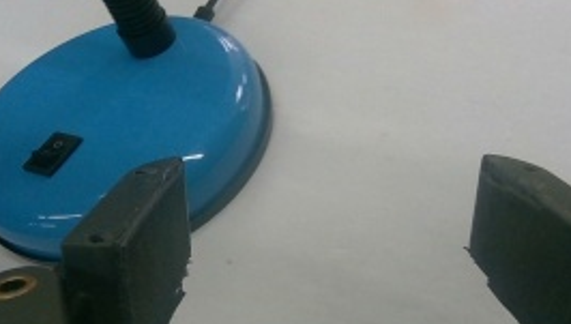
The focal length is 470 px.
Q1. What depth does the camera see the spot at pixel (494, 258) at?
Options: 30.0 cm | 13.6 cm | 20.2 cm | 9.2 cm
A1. 9.2 cm

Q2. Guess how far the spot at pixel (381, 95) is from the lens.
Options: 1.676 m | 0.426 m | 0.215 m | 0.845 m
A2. 0.215 m

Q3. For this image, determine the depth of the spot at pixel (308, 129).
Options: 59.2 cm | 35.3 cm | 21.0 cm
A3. 21.0 cm

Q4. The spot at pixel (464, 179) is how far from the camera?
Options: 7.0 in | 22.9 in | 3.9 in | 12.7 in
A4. 7.0 in

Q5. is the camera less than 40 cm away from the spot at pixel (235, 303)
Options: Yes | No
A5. Yes

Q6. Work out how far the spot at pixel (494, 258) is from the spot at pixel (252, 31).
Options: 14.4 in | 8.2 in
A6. 8.2 in

